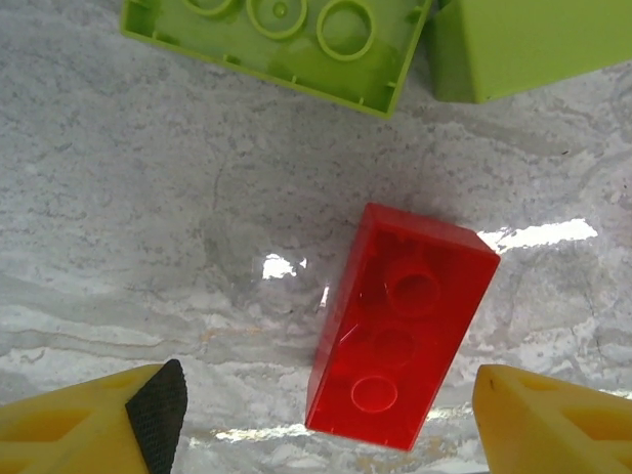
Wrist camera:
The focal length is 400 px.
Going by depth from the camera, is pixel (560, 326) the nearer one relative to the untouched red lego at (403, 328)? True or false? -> false
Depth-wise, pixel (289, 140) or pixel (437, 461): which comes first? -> pixel (289, 140)
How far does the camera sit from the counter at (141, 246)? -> 12.1 cm
